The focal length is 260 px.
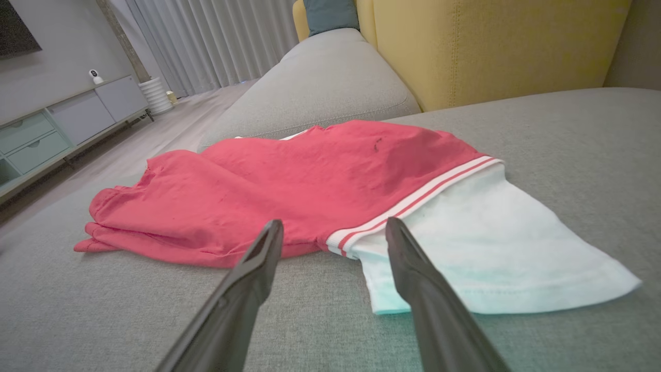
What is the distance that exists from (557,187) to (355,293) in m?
0.170

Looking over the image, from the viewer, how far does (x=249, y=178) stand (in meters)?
0.279

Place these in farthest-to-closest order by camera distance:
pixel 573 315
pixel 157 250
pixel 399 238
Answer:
pixel 157 250
pixel 573 315
pixel 399 238

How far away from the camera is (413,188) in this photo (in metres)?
0.201

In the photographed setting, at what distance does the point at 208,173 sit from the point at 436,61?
0.456 m

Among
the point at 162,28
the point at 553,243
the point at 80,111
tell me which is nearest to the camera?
the point at 553,243

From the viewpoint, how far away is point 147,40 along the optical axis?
3.152m

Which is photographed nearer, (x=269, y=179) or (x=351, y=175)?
(x=351, y=175)

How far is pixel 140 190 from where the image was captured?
12.07 inches

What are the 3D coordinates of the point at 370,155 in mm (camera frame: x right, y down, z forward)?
(34, -44, 220)

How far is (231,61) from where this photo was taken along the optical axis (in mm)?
3314

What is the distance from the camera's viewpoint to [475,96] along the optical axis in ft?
1.510

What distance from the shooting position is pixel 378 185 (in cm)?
20.6

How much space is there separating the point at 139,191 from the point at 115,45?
3.675 meters

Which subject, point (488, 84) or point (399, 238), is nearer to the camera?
point (399, 238)

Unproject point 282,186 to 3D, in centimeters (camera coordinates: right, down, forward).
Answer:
(-4.6, -1.9, 24.7)

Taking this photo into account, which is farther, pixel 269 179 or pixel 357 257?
pixel 269 179

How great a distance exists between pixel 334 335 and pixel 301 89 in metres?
0.648

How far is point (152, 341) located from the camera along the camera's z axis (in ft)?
0.533

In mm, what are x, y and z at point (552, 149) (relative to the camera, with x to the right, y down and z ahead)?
(198, -51, 221)

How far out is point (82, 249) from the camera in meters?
0.248

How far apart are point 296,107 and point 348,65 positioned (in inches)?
13.16

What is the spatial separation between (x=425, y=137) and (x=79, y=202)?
1.703ft
